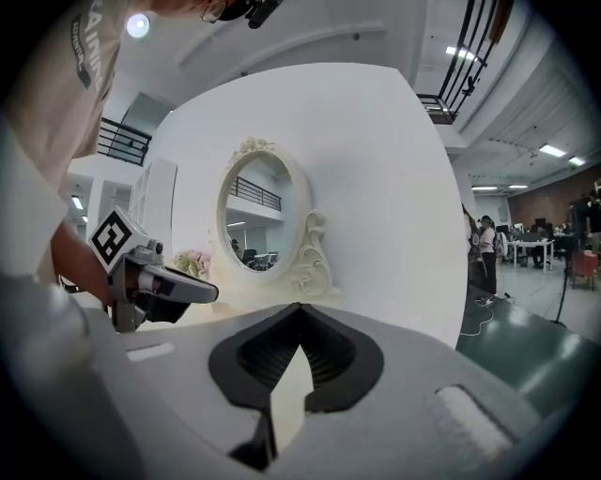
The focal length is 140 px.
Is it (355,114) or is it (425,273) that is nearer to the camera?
(425,273)

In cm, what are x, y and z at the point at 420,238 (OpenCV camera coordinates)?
(42.3, 0.8, 41.4)

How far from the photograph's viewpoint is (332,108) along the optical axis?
1.686ft

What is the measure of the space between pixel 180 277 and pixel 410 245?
0.61m

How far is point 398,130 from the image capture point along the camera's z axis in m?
0.44

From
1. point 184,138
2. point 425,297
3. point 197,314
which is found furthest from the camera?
point 184,138

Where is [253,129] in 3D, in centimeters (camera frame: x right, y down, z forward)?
(-25.6, -57.8, 64.3)

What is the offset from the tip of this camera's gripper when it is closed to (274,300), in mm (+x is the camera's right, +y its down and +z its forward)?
(-101, 217, 454)

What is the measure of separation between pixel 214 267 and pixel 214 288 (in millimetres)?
628

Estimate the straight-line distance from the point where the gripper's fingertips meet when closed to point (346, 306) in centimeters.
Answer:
45.8

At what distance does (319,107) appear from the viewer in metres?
0.53

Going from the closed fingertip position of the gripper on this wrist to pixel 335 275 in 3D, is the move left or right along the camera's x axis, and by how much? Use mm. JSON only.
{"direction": "right", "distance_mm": 134}

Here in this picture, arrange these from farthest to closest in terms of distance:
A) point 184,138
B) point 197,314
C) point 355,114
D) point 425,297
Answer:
1. point 184,138
2. point 197,314
3. point 355,114
4. point 425,297

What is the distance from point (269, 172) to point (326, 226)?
375 mm

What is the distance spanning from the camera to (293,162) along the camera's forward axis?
0.53 metres

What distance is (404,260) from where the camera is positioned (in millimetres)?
426

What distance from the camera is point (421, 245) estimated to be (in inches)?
16.22

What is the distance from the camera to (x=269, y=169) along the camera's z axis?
0.62 metres

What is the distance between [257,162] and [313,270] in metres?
0.58

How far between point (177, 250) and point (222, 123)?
1040 millimetres

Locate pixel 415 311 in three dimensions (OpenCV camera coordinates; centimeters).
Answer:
(42.3, 27.8, 40.0)

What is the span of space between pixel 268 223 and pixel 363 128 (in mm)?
583

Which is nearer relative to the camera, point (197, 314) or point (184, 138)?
point (197, 314)

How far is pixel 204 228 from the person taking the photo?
2.516ft

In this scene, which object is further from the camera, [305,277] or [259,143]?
[259,143]

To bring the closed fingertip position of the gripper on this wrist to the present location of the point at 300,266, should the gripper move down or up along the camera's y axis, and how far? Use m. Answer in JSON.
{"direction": "down", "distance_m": 0.060}

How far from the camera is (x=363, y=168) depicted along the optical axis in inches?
18.72
